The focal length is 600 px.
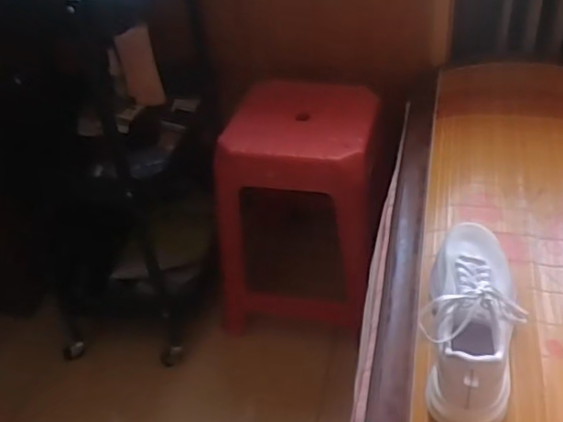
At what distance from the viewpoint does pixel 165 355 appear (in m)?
1.402

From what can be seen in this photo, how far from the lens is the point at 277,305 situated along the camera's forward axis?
148.3 cm

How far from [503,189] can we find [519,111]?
0.923 ft

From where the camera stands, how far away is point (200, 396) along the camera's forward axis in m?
1.493

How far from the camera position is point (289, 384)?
4.992 ft

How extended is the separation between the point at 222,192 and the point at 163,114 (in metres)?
0.397

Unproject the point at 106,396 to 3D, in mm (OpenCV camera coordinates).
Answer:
(-386, 421, 1441)

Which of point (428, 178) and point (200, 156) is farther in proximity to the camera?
point (200, 156)

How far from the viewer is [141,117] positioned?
58.40 inches

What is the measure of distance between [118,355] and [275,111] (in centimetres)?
67.1

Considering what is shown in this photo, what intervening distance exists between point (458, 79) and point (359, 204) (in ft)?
1.167

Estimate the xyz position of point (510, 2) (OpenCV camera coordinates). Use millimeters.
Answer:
(521, -477, 1313)

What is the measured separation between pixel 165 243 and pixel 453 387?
1.009m

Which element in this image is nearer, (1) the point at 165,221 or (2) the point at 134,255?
(2) the point at 134,255

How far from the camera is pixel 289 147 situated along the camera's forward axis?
3.777ft

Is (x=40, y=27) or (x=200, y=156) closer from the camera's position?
(x=40, y=27)

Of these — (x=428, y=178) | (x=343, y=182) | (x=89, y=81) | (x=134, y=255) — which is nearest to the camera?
(x=428, y=178)

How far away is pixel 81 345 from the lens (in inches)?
56.88

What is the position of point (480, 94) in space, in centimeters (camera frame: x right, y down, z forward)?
(39.3, -23.1, 114.9)

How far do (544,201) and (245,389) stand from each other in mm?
924

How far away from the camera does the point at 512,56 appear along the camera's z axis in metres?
1.389

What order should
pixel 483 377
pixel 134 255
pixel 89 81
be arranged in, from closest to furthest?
pixel 483 377, pixel 134 255, pixel 89 81

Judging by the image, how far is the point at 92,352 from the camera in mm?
1451
